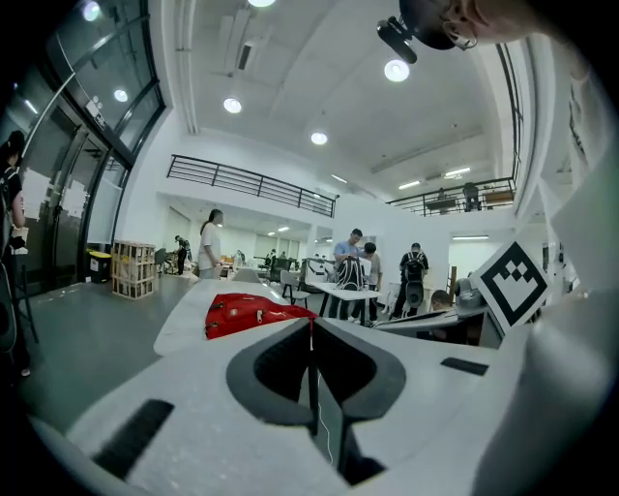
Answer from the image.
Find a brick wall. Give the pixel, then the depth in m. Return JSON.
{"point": null, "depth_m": null}

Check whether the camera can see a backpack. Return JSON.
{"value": true}

